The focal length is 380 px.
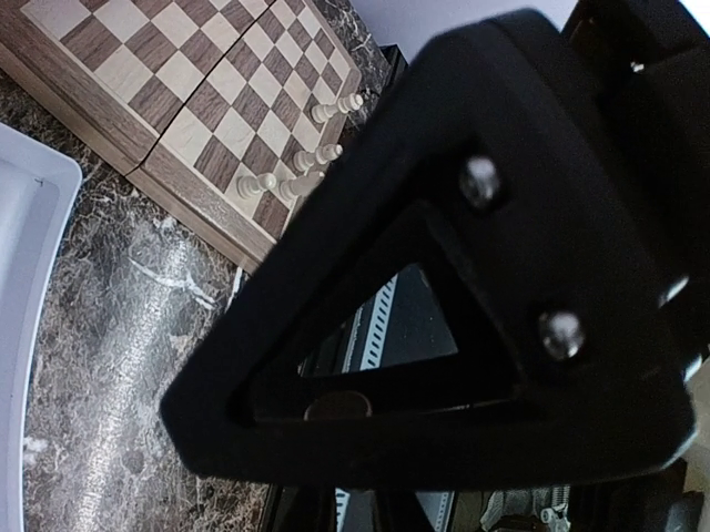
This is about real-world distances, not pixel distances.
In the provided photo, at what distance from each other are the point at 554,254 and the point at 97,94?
0.740 ft

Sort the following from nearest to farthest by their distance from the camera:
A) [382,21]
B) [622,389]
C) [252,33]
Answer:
[622,389] < [252,33] < [382,21]

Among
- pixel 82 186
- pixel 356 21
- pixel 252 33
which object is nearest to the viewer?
pixel 82 186

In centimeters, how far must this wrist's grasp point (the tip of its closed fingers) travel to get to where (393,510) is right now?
3.0

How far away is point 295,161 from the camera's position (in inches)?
11.93

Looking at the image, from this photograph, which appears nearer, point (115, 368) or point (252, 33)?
point (115, 368)

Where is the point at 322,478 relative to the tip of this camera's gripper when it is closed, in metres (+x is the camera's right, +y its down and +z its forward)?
(-0.006, -0.023, -0.042)

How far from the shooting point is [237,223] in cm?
25.1

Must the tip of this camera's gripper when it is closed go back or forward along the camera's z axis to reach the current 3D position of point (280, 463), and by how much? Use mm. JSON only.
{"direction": "back", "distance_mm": 40}

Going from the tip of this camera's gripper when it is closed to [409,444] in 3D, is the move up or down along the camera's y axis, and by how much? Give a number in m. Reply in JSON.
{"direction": "up", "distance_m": 0.031}

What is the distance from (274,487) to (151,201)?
0.25 meters

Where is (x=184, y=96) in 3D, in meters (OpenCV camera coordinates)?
(-0.105, -0.111, 0.215)

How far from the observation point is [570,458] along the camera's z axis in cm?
3.8

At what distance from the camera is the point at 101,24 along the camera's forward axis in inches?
6.36

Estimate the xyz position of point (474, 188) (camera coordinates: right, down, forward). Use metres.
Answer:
(0.015, -0.009, 0.042)

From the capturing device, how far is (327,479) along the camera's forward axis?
0.05m

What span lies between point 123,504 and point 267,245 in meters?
0.21

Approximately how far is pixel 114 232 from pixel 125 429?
0.12 metres

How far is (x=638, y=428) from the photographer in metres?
0.03

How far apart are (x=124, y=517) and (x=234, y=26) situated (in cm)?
35.9

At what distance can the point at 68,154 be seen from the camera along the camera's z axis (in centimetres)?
17.3

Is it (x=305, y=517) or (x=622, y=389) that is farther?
(x=305, y=517)

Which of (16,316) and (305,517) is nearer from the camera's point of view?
(305,517)

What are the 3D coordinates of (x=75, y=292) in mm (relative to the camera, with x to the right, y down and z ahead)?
(-150, 14, 175)

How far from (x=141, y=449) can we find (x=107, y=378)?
0.05m

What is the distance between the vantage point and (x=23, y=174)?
5.79 inches

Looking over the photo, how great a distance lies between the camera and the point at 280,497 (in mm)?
288
